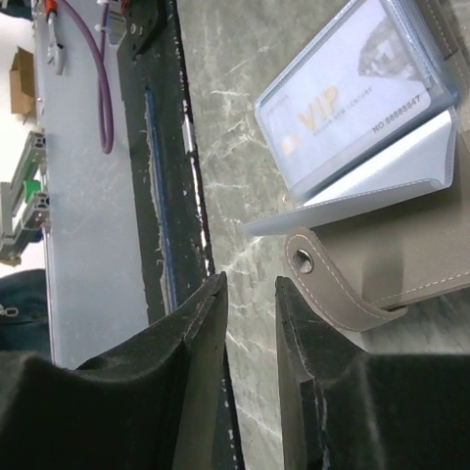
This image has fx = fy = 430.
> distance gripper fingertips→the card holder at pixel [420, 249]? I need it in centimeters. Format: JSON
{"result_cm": 6.6}
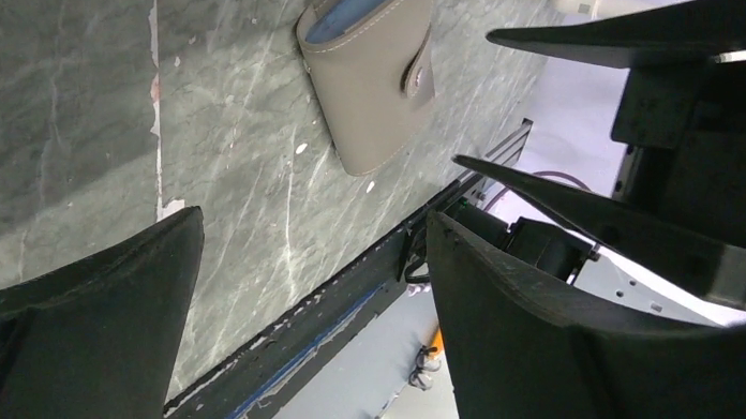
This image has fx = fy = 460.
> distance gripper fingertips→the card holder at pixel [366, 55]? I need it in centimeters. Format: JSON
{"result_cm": 8.9}
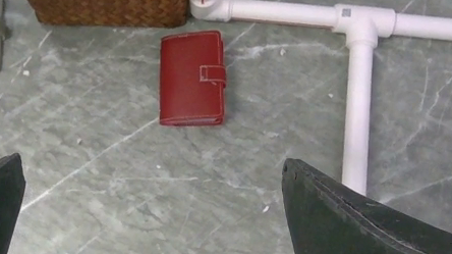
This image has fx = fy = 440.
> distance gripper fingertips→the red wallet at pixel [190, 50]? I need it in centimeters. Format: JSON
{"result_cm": 37.5}
